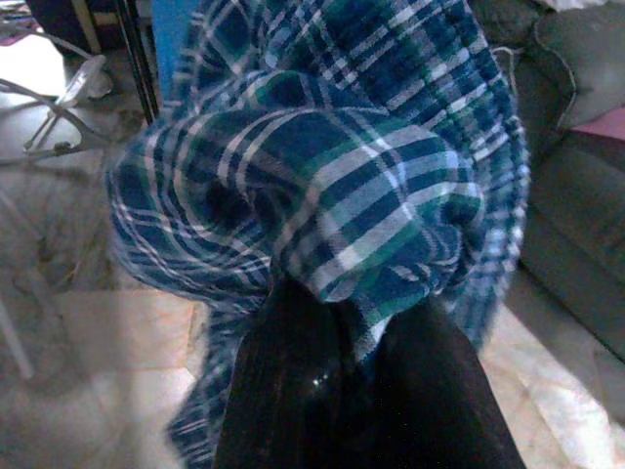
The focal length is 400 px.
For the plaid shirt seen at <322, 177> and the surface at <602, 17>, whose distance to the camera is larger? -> surface at <602, 17>
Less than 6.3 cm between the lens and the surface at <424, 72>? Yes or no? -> No.
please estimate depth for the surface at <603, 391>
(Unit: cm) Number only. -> 83.0
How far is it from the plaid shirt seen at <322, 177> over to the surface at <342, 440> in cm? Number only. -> 4.2
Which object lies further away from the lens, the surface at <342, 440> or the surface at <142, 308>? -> surface at <142, 308>
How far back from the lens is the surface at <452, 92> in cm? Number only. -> 8.5
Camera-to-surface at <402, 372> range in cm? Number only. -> 6.0
